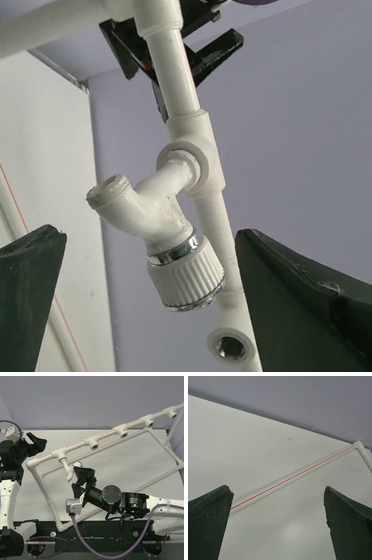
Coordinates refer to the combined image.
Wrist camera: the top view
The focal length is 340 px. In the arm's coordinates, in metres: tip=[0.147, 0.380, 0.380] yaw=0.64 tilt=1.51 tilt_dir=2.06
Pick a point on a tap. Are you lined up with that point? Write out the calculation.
Tap: at (158, 211)
Spot straight below the gripper: (139, 226)
Gap right in the image ≈ 0.009 m
Gap up in the image ≈ 0.010 m
Image right, in the arm's axes = (cos(yaw), sin(yaw)) = (cos(0.64), sin(0.64)) = (0.802, 0.597)
Image up, in the arm's axes = (-sin(yaw), cos(yaw)) = (-0.597, 0.802)
Move = gap right × image right + gap up × image up = 0.009 × (0.802, 0.597) + 0.010 × (-0.597, 0.802) = (0.001, 0.013) m
New position = tip + move = (0.147, 0.380) + (0.001, 0.013) = (0.148, 0.393) m
Distance to move = √(0.001² + 0.013²) = 0.013 m
Lined up (within 0.02 m)? 0.013 < 0.02, so yes
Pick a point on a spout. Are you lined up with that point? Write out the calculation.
Spout: at (106, 192)
Spot straight below the gripper: (139, 226)
Gap right in the image ≈ -0.021 m
Gap up in the image ≈ 0.007 m
Image right, in the arm's axes = (cos(yaw), sin(yaw)) = (cos(0.64), sin(0.64)) = (0.802, 0.597)
Image up, in the arm's axes = (-sin(yaw), cos(yaw)) = (-0.597, 0.802)
Move = gap right × image right + gap up × image up = -0.021 × (0.802, 0.597) + 0.007 × (-0.597, 0.802) = (-0.021, -0.007) m
New position = tip + move = (0.147, 0.380) + (-0.021, -0.007) = (0.126, 0.373) m
Distance to move = √((-0.021)² + (-0.007)²) = 0.022 m
Lined up (within 0.02 m)? 0.022 ≥ 0.02, so no
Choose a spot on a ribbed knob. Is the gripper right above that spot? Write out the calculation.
Ribbed knob: at (187, 277)
Spot straight below the gripper: (139, 226)
Gap right in the image ≈ 0.032 m
Gap up in the image ≈ -0.017 m
Image right, in the arm's axes = (cos(yaw), sin(yaw)) = (cos(0.64), sin(0.64)) = (0.802, 0.597)
Image up, in the arm's axes = (-sin(yaw), cos(yaw)) = (-0.597, 0.802)
Move = gap right × image right + gap up × image up = 0.032 × (0.802, 0.597) + (-0.017) × (-0.597, 0.802) = (0.036, 0.005) m
New position = tip + move = (0.147, 0.380) + (0.036, 0.005) = (0.183, 0.385) m
Distance to move = √(0.036² + 0.005²) = 0.036 m
Lined up (within 0.02 m)? 0.036 ≥ 0.02, so no
